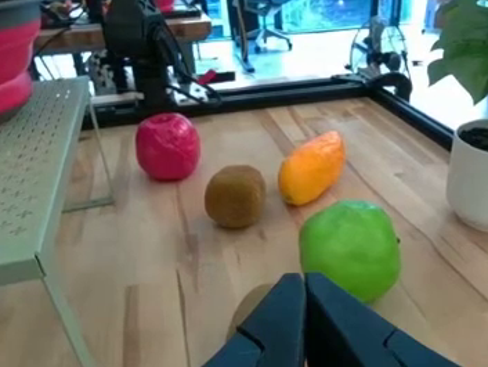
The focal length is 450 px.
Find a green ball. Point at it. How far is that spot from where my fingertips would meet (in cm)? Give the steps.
Where the fingertips would meet: pixel (311, 297), depth ≈ 10.9 cm
Green ball: pixel (349, 244), depth ≈ 30.9 cm
Forward = object depth - fingertip depth = 30.9 - 10.9 = 20.0 cm
Right of the fingertips ≈ 4.5 cm
Down from the fingertips ≈ -0.2 cm
Straight-line distance = sqrt(forward^2 + right^2 + down^2) = sqrt(20.0^2 + 4.5^2 + (-0.2)^2) = 20.5 cm
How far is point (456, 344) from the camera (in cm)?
31.1
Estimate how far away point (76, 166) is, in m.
0.59
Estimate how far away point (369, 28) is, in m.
3.49
